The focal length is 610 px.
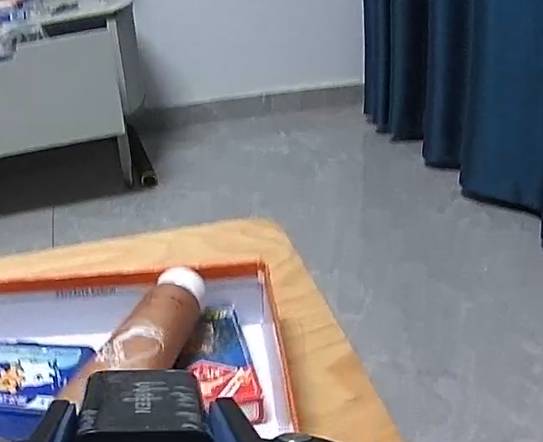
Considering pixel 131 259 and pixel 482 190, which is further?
pixel 482 190

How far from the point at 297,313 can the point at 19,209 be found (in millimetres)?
1177

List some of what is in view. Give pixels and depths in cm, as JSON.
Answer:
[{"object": "white cap", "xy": [182, 282], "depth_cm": 35.9}, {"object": "black USB charger", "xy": [141, 432], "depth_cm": 10.9}, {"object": "blue tin", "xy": [12, 386], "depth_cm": 30.1}]

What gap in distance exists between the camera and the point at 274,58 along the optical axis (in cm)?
181.2

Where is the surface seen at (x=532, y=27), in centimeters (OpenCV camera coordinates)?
(54.7, -39.1, 113.9)

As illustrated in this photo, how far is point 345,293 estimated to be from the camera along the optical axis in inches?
42.88

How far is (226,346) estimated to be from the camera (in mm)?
351

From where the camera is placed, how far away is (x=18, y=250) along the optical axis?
48.85 inches

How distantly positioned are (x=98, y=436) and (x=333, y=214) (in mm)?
1246

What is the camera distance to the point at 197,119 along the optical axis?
183.4 cm

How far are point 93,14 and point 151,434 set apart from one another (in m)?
1.31

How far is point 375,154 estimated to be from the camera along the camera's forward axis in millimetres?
1620

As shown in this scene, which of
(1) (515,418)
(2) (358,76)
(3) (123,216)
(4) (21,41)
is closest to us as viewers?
(1) (515,418)

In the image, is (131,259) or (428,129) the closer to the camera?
(131,259)

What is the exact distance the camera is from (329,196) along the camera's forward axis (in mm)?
1412

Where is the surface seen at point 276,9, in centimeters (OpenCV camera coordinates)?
(3.4, -61.2, 173.1)

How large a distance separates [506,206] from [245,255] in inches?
41.42

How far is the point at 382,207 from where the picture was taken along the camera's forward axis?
53.61 inches
